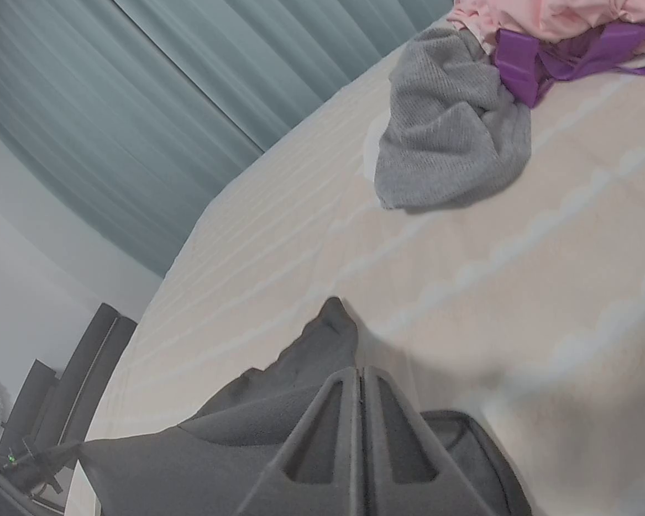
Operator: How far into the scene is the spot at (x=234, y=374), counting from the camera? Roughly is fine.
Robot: 12 in, roughly.
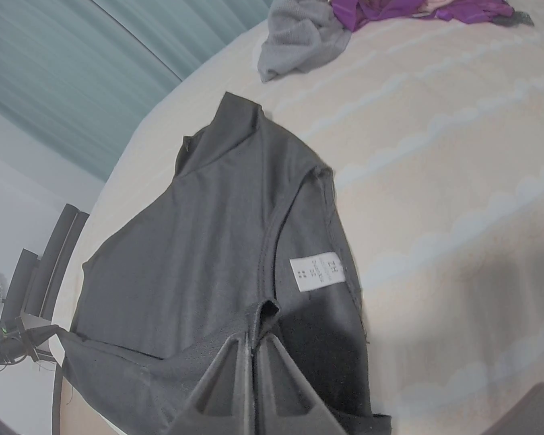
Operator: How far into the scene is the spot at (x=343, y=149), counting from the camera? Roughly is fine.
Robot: 7 in, roughly.
